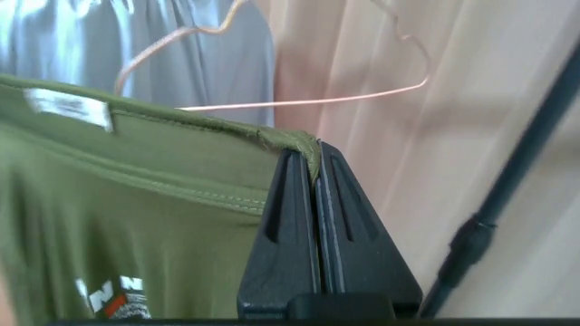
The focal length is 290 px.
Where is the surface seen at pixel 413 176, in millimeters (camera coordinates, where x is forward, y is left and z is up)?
(543, -234, -20)

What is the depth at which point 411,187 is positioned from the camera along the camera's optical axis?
1.820 ft

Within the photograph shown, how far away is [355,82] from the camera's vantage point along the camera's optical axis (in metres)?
0.50

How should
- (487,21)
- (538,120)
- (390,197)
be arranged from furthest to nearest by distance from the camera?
(390,197), (487,21), (538,120)

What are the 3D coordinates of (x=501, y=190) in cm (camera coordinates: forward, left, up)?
(28.2, -20.8, -2.5)

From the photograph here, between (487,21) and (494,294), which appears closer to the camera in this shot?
(487,21)

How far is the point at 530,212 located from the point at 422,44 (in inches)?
13.56

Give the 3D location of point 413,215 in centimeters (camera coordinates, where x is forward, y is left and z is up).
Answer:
(58.0, -25.0, -10.1)

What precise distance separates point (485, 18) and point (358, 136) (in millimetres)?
252

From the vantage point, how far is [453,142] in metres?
0.49

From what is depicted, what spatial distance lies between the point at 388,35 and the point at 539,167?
0.32m

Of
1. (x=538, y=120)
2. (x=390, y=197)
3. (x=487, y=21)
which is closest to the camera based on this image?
(x=538, y=120)

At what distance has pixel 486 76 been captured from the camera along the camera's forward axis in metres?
0.43

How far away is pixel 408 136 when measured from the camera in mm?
512

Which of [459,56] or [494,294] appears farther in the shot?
[494,294]

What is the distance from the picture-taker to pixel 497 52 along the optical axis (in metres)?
0.41

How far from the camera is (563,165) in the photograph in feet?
1.47

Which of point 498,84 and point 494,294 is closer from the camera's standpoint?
point 498,84

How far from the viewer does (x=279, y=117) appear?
0.59m

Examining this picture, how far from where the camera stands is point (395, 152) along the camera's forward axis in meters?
0.53

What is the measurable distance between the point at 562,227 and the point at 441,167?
0.22 metres

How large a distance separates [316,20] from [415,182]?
0.34 m

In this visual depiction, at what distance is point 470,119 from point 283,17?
13.63 inches
